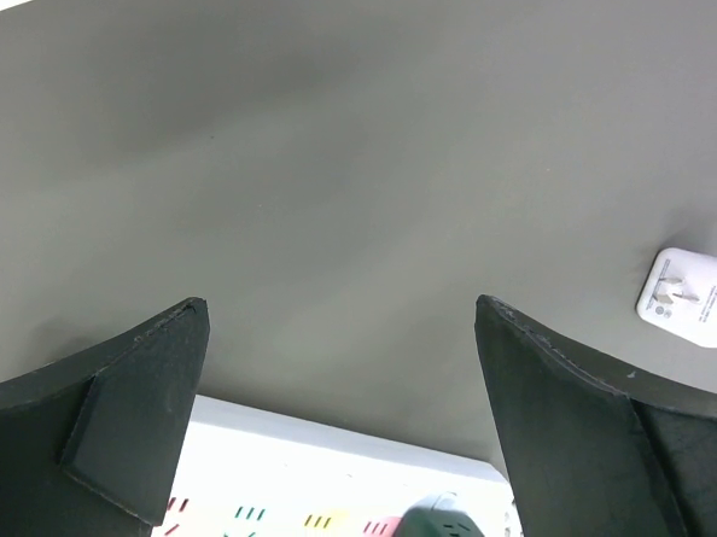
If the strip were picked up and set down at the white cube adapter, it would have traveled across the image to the right.
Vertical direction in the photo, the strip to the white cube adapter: up.
